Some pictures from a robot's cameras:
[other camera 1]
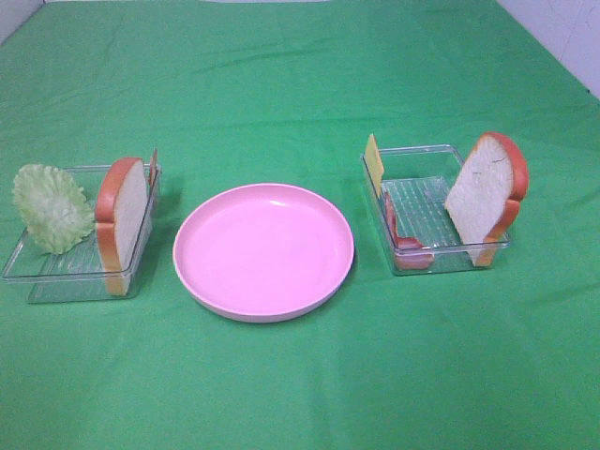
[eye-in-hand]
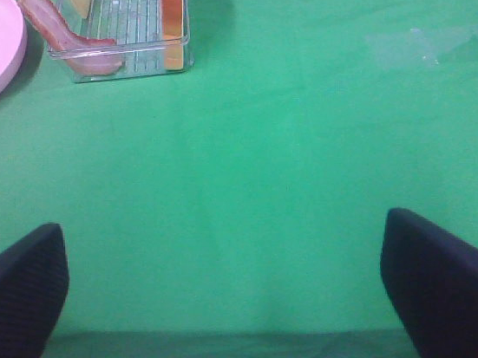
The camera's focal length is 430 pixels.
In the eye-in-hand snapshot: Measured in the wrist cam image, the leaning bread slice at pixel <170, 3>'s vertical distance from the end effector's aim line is 4 centimetres up.
